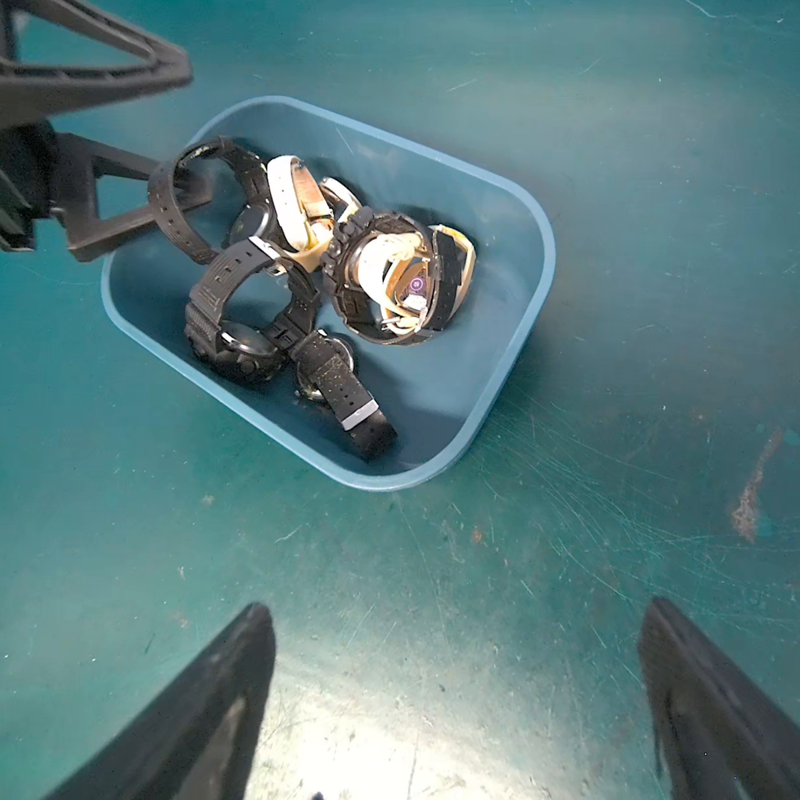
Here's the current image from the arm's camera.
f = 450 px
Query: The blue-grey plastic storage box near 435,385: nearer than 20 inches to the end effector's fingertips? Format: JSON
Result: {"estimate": true}
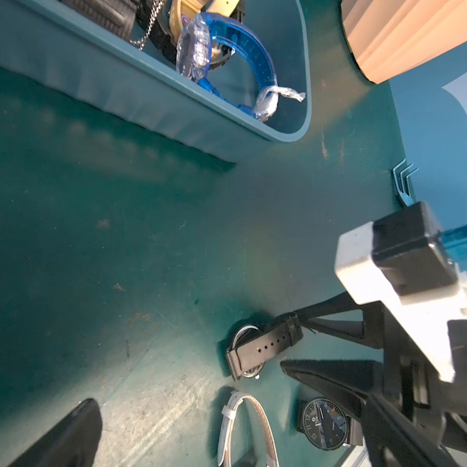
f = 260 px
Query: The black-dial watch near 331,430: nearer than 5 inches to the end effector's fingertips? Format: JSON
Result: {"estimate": false}
